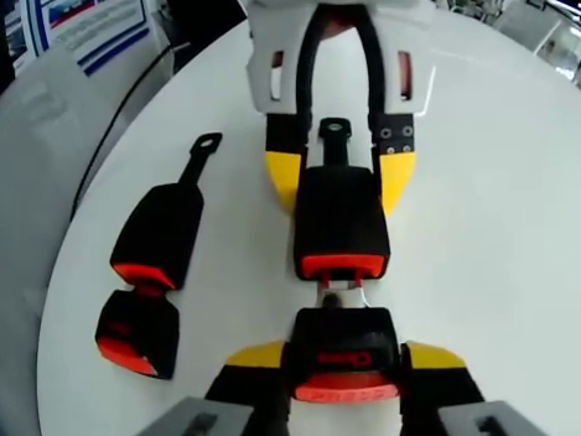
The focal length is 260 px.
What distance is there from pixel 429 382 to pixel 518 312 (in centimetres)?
11.4

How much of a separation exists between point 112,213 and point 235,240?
0.141 m

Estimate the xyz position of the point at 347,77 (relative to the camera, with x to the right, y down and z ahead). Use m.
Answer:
(0.068, -0.187, 0.306)

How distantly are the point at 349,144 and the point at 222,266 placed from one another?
146 millimetres

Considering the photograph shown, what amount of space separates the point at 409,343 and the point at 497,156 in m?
0.223

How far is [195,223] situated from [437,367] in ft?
0.526

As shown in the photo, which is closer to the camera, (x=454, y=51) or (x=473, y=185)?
(x=473, y=185)

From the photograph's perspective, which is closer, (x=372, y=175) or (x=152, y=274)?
(x=152, y=274)

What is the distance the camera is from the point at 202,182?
0.693 feet

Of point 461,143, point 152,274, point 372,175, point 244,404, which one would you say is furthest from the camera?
point 461,143

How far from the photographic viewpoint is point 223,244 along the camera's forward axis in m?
0.174

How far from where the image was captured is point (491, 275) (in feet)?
0.440

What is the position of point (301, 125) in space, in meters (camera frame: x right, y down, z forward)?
(0.005, -0.050, 0.135)

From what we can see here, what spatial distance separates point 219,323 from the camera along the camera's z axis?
0.142 meters

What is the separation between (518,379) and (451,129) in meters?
0.242

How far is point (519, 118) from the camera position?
24.4 centimetres

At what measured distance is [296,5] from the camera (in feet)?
0.310

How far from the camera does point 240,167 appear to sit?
216mm

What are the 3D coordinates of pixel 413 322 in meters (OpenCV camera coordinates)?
(0.068, 0.060, 0.128)

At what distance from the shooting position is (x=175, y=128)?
27.3cm

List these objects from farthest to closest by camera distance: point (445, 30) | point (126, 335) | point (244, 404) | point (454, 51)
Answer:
point (445, 30)
point (454, 51)
point (126, 335)
point (244, 404)

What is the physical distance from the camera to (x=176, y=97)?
0.328m

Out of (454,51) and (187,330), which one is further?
(454,51)
